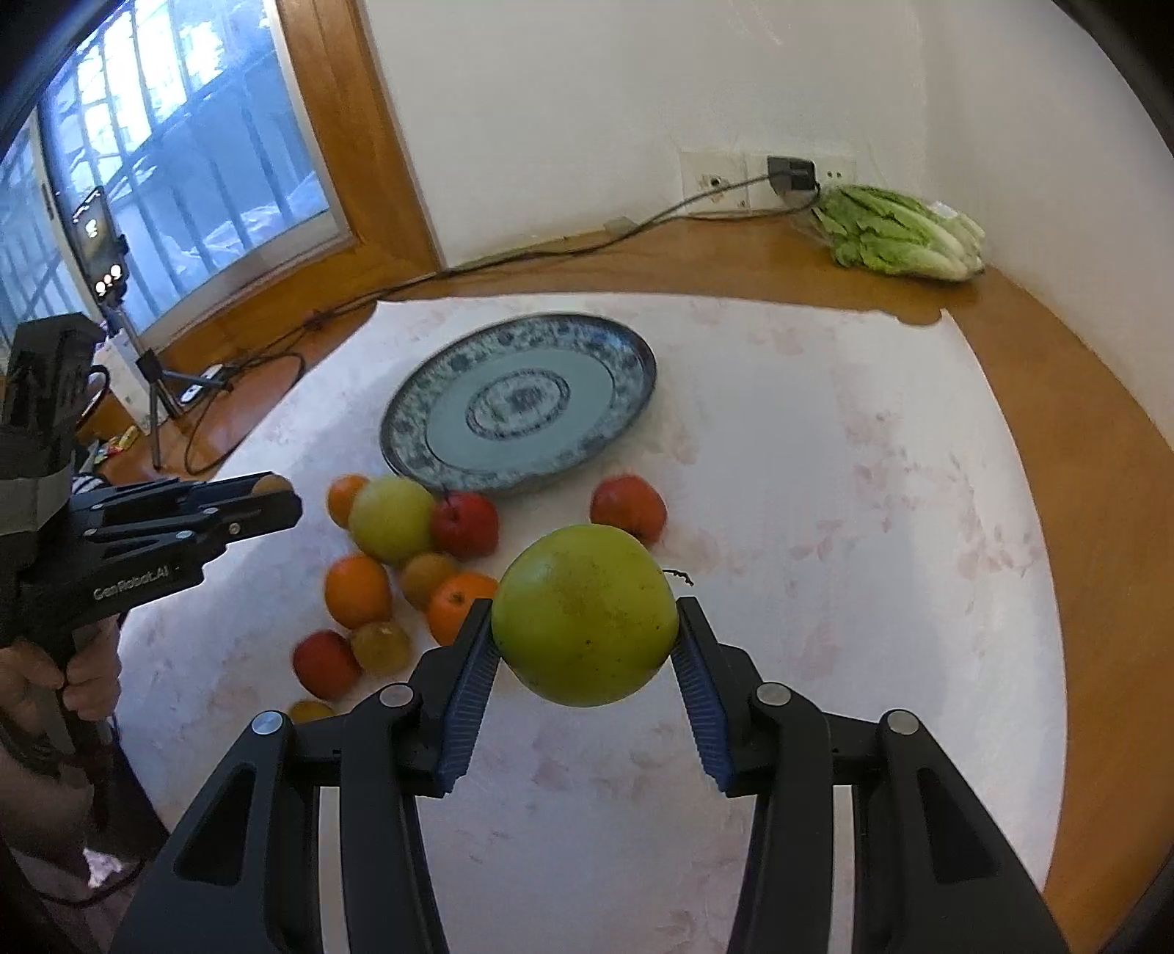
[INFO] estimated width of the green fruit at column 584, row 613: 4.2cm
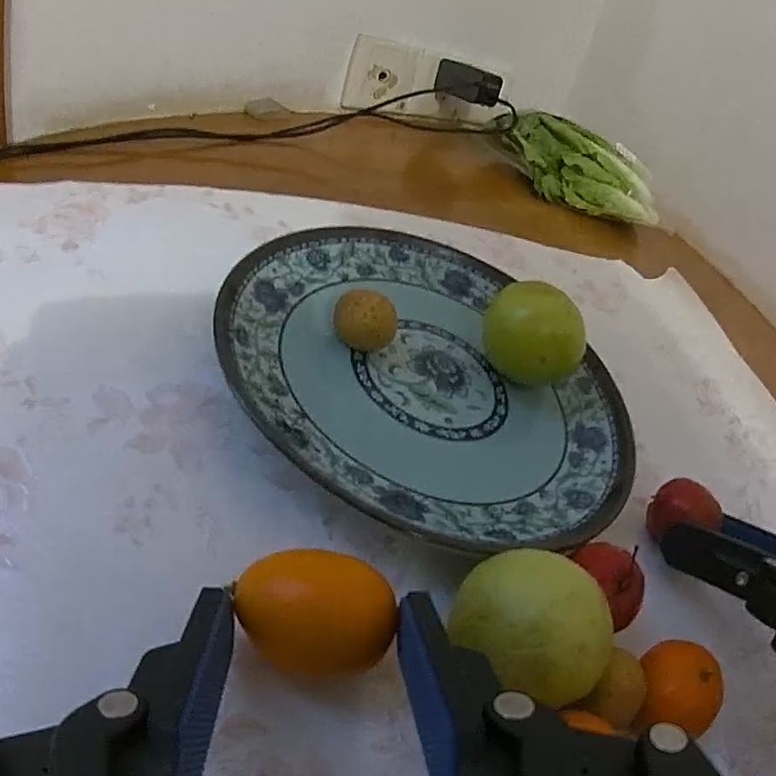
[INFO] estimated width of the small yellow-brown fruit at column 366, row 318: 2.5cm
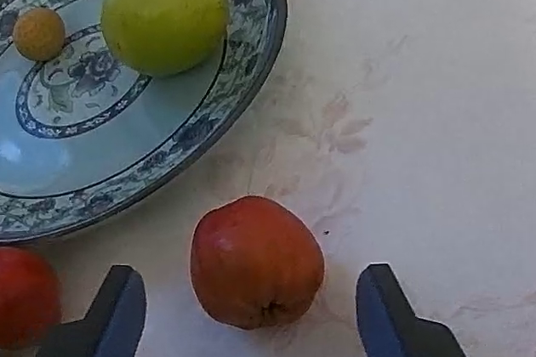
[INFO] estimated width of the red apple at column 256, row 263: 3.2cm
